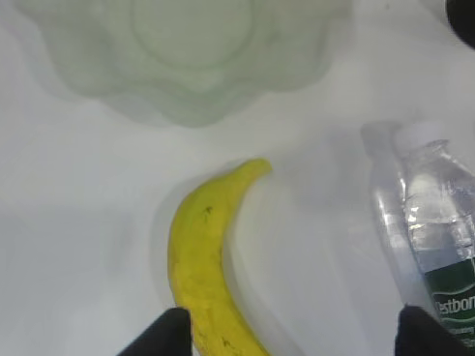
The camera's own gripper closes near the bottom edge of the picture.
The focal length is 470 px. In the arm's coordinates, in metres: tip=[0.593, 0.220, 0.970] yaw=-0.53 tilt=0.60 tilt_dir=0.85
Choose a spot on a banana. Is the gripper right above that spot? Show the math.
Banana: at (219, 299)
Going straight down, the gripper lands at: (254, 330)
Error right in the image ≈ -0.022 m
Error up in the image ≈ 0.017 m
Image right, in the arm's axes = (cos(yaw), sin(yaw)) = (cos(-0.53), sin(-0.53)) = (0.863, -0.506)
Image up, in the arm's axes = (-sin(yaw), cos(yaw)) = (0.506, 0.863)
Move = error right * image right + error up * image up = -0.022 * (0.863, -0.506) + 0.017 * (0.506, 0.863) = (-0.010, 0.026) m
Goal = tip + move = (0.593, 0.220) + (-0.010, 0.026) = (0.583, 0.246) m
Distance to move = sqrt((-0.010)^2 + 0.026^2) = 0.028 m
Lined up (within 0.02 m)? 0.028 >= 0.02, so no
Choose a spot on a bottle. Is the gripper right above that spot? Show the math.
Bottle: at (470, 281)
Going straight down, the gripper lands at: (254, 330)
Error right in the image ≈ 0.123 m
Error up in the image ≈ 0.029 m
Image right, in the arm's axes = (cos(yaw), sin(yaw)) = (cos(-0.53), sin(-0.53)) = (0.863, -0.506)
Image up, in the arm's axes = (-sin(yaw), cos(yaw)) = (0.506, 0.863)
Move = error right * image right + error up * image up = 0.123 * (0.863, -0.506) + 0.029 * (0.506, 0.863) = (0.121, -0.037) m
Goal = tip + move = (0.593, 0.220) + (0.121, -0.037) = (0.714, 0.183) m
Distance to move = sqrt(0.121^2 + (-0.037)^2) = 0.127 m
Lined up (within 0.02 m)? 0.127 >= 0.02, so no
